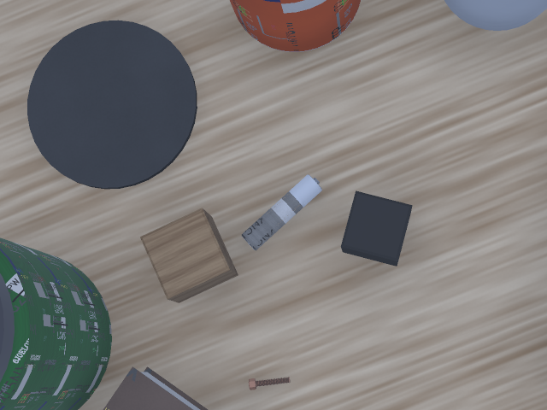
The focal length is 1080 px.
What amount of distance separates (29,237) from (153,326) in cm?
7.7

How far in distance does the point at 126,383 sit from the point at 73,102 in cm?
14.6

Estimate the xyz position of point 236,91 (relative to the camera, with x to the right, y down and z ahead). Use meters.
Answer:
(-0.019, -0.056, 0.539)

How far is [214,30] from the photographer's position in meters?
0.55

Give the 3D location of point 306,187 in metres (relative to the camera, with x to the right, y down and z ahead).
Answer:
(0.016, -0.008, 0.518)

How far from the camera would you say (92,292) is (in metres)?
0.51

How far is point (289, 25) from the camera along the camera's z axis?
0.49 m

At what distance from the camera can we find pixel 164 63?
541 mm

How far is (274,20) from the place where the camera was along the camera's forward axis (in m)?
0.49

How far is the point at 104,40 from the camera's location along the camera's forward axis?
54.5 cm

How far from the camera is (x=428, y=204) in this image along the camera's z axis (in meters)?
0.52

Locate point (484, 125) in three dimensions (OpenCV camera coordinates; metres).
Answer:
(0.102, -0.039, 0.524)

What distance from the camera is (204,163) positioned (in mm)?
535

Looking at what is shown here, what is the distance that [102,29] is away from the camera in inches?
21.51
